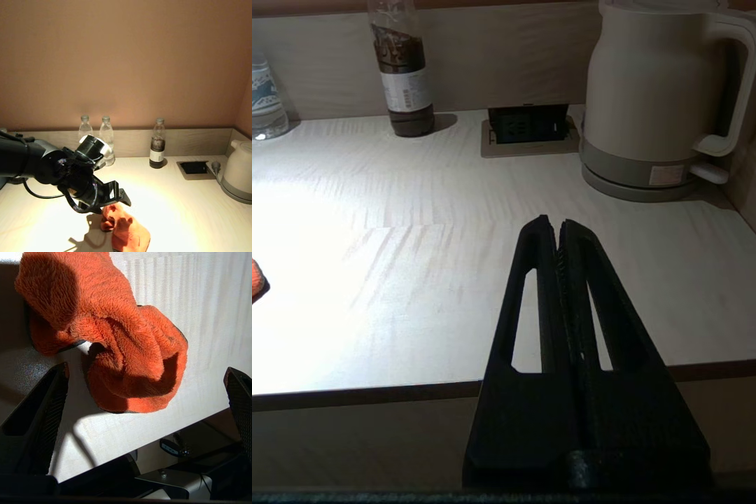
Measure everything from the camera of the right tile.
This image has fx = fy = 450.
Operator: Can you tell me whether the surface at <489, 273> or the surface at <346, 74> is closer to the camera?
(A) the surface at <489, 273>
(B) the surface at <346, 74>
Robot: A
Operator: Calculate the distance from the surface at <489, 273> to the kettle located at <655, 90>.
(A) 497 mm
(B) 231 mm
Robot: B
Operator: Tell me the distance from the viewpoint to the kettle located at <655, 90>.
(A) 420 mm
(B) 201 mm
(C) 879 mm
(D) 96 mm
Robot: A
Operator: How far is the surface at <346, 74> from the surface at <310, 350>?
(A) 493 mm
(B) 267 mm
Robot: A
